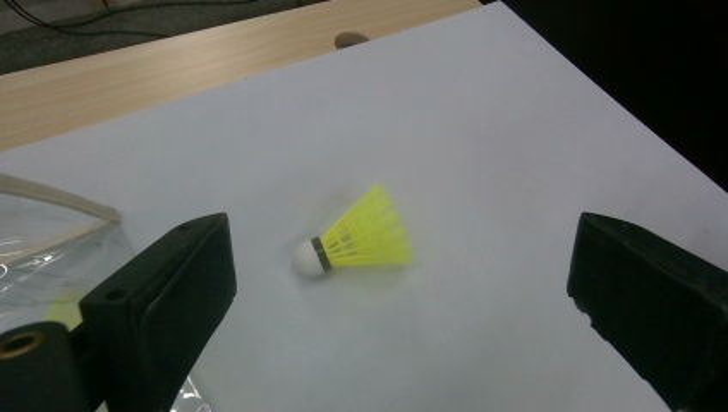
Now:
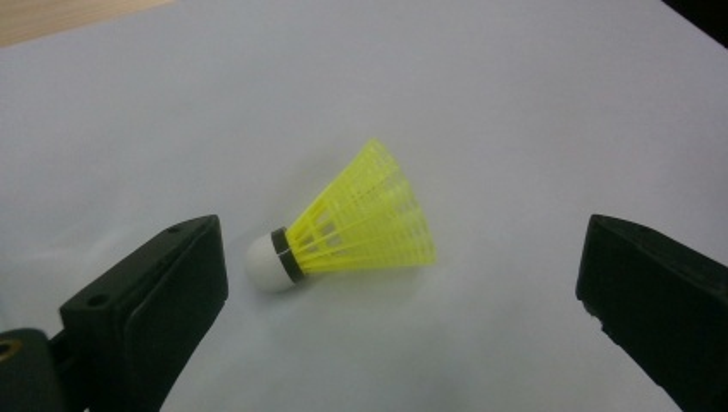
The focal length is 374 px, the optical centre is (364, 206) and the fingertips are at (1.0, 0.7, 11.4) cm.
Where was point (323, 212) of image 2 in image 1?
[345, 227]
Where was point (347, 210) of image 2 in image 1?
[360, 226]
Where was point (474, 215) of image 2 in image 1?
[444, 233]
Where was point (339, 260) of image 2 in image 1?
[351, 257]
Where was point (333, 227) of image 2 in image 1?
[350, 237]
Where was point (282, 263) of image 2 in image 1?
[318, 258]
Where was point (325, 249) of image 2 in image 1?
[344, 251]
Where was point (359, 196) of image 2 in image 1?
[367, 218]
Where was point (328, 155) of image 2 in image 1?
[347, 190]
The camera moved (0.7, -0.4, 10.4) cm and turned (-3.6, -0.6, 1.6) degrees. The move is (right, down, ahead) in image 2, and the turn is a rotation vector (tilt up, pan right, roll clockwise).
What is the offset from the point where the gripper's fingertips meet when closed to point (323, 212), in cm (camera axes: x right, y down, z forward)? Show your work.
Match in image 1: (345, 227)
Lens distortion: small
Corrected for the turn = (345, 227) rotated by (3.6, 0.6, -1.6) degrees = (349, 204)
Parallax in x = 349 − 323 = 26 px
Pixels from centre = 349 − 364 = -15 px
Depth = (focal length × move right − pixels from centre × move ahead) / parallax = (374 × 0.7 − (-15) × 10.4) / 26 = (261.8 − (-156)) / 26 = 417.8 / 26 = 16.1 cm
Right of the camera = (x − centre x) × depth / focal length = (323 − 364) × 16.1 / 374 = -1.8 cm
Down from the camera = (y − centre y) × depth / focal length = (212 − 206) × 16.1 / 374 = 0.3 cm
Offset = (right, down, depth) − fingertips = (-1.8, 0.3, 16.1) − (1.0, 0.7, 11.4) = (-2.8, -0.4, 4.7) cm
Between the fingers? no
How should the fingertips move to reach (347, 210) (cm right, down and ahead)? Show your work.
Match in image 1: (360, 226)
Lens distortion: small
Corrected for the turn = (360, 226) rotated by (3.6, 0.6, -1.6) degrees = (364, 203)
Parallax in x = 364 − 347 = 17 px
Pixels from centre = 364 − 364 = 0 px
Depth = (focal length × move right − pixels from centre × move ahead) / parallax = (374 × 0.7 − 0 × 10.4) / 17 = (261.8 − 0) / 17 = 261.8 / 17 = 15.4 cm
Right of the camera = (x − centre x) × depth / focal length = (347 − 364) × 15.4 / 374 = -0.7 cm
Down from the camera = (y − centre y) × depth / focal length = (210 − 206) × 15.4 / 374 = 0.2 cm
Offset = (right, down, depth) − fingertips = (-0.7, 0.2, 15.4) − (1.0, 0.7, 11.4) = (-1.7, -0.5, 4.0) cm
Between the fingers? no
